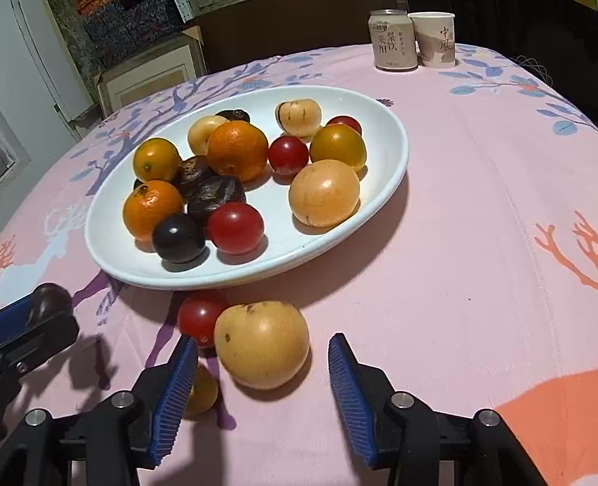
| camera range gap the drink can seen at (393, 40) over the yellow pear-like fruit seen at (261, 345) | 23.4 centimetres. |
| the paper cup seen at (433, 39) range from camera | 33.8 centimetres. |
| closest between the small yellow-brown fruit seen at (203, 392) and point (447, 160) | The small yellow-brown fruit seen at (203, 392). |
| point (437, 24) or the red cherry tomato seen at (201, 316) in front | The red cherry tomato seen at (201, 316). |
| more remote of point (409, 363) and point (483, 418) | Point (409, 363). |
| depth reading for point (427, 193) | 19.8 centimetres. |
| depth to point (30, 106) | 90.7 centimetres. |
